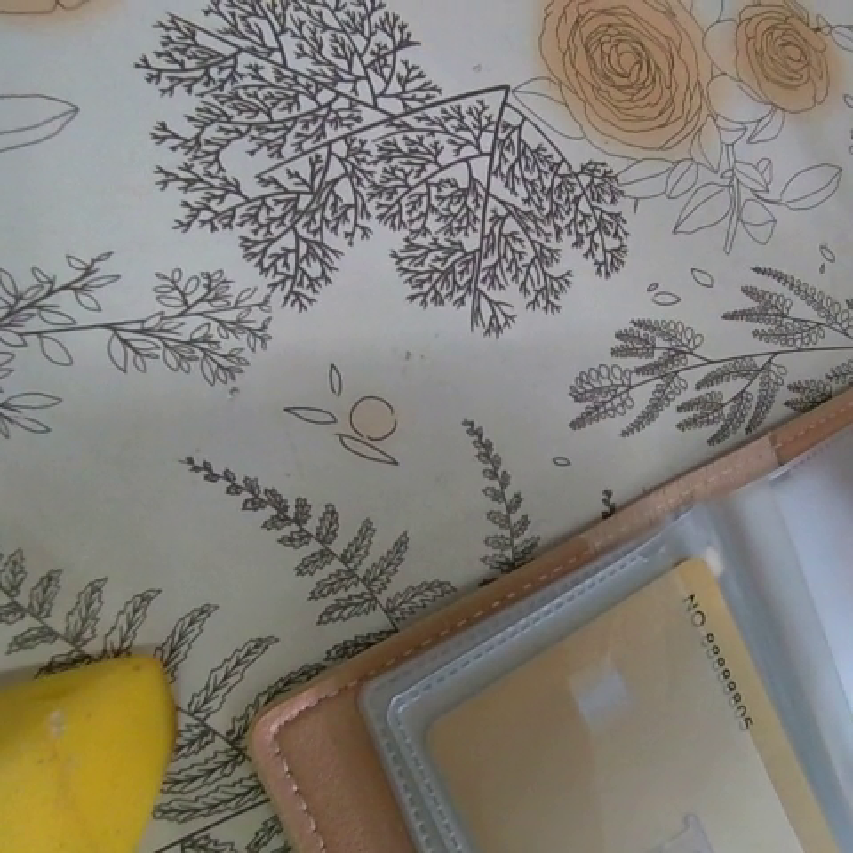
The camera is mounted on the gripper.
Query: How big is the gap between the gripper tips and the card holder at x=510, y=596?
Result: 1.8 cm
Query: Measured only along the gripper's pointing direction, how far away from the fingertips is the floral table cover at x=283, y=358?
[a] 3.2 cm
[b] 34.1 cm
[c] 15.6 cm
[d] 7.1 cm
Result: [a] 3.2 cm
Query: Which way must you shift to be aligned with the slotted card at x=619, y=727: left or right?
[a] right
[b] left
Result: [a] right
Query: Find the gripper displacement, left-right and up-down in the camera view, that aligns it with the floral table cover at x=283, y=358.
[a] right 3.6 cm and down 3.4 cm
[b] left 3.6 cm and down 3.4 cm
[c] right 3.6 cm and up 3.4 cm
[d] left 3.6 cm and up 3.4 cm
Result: [d] left 3.6 cm and up 3.4 cm
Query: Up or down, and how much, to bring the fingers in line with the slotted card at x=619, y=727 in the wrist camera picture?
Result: down 1.7 cm
